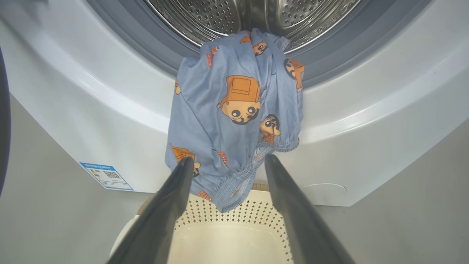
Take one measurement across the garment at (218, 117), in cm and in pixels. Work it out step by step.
True size ≈ 13.8 cm
Opposite edges: (171, 111), (299, 128)
Size in the image = √((299 − 171)² + (128 − 111)²) = 129 px
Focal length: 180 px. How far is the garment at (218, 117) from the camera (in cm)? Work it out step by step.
Distance from the camera = focal length × true size ÷ size in the image = 180 × 13.8 ÷ 129 = 19.3 cm
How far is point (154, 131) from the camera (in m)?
0.249
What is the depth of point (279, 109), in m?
0.192
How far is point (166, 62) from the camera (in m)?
0.198
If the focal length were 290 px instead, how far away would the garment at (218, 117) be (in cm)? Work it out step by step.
Distance from the camera = focal length × true size ÷ size in the image = 290 × 13.8 ÷ 129 = 31.0 cm
